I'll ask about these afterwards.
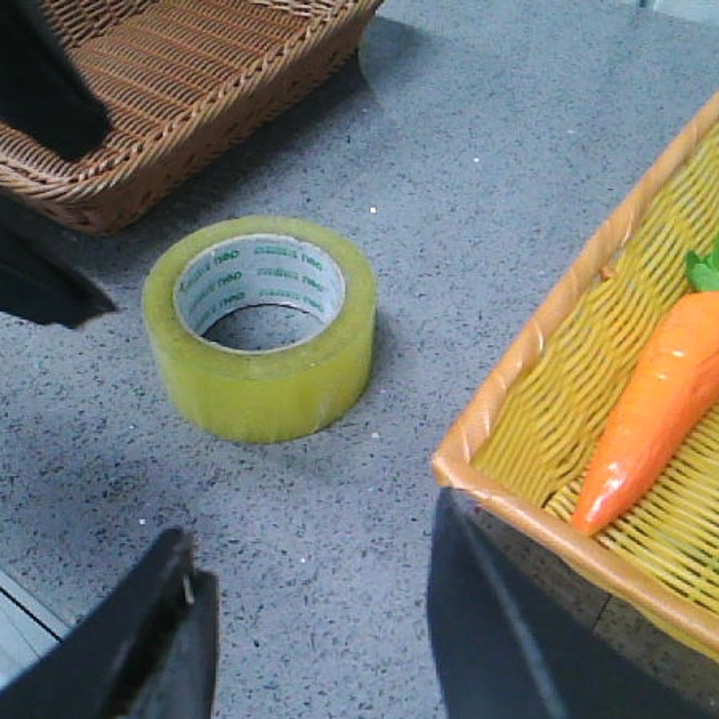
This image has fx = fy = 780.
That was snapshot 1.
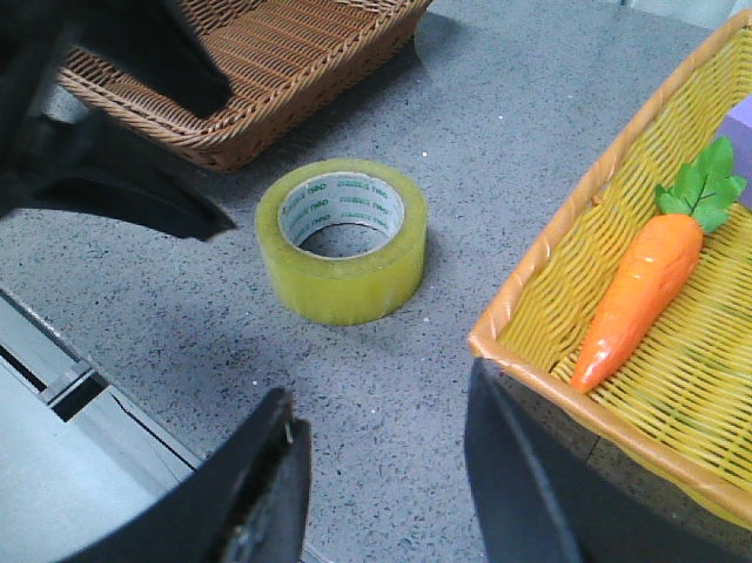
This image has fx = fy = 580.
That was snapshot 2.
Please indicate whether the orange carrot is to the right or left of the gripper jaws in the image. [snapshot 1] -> Right.
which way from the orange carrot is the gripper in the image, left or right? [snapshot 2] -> Left.
